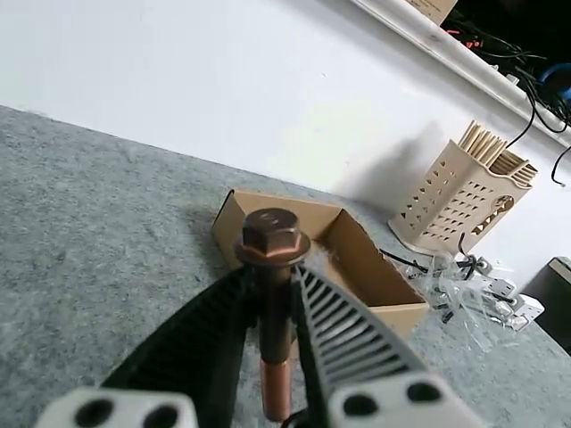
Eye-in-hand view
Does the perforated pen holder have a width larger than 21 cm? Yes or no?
No.
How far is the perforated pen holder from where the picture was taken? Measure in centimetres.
55.9 cm.
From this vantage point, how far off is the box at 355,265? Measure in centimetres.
44.7 cm.
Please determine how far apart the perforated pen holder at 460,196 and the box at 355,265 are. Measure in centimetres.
21.6 cm.
